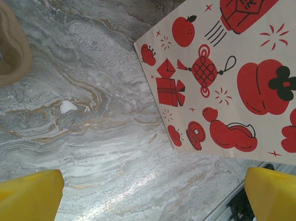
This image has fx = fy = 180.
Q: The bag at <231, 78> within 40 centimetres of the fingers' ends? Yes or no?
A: yes
